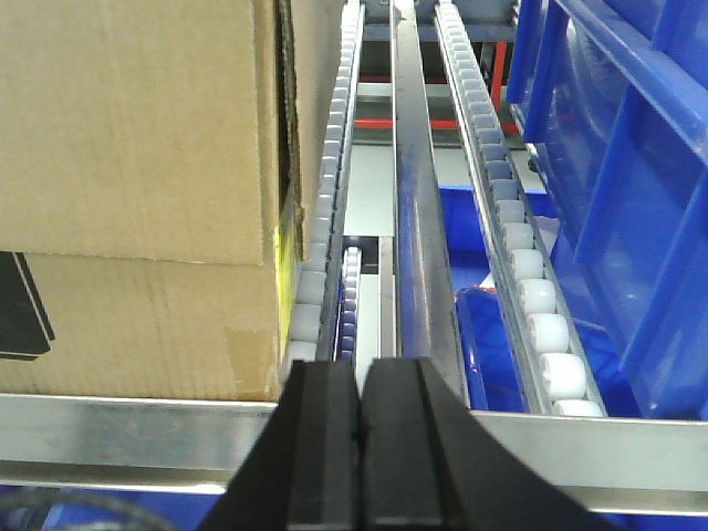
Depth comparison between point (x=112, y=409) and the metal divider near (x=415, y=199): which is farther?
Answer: Looks like the metal divider near (x=415, y=199).
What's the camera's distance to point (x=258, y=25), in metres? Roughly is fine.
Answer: Depth: 0.18 m.
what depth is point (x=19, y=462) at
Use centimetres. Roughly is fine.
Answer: 32 cm or so.
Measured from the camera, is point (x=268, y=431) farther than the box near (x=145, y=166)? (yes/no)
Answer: No.
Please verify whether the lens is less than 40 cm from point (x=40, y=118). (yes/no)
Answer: Yes.
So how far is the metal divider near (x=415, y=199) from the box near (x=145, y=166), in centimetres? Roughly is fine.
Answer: About 29 cm apart.
